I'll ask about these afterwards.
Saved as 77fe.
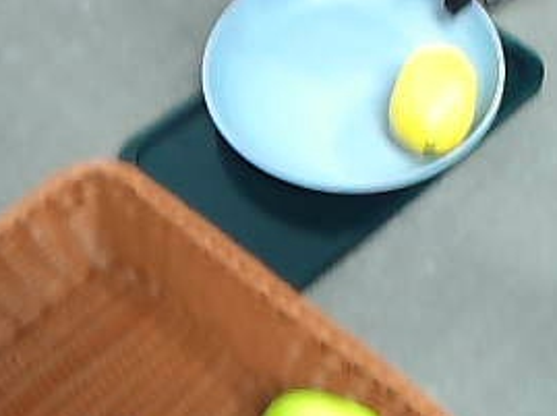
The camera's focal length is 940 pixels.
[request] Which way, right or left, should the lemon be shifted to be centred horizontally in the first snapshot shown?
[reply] left
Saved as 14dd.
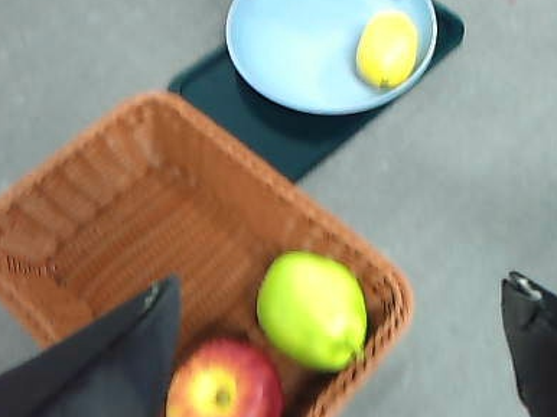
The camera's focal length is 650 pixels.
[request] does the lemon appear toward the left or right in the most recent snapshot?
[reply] right
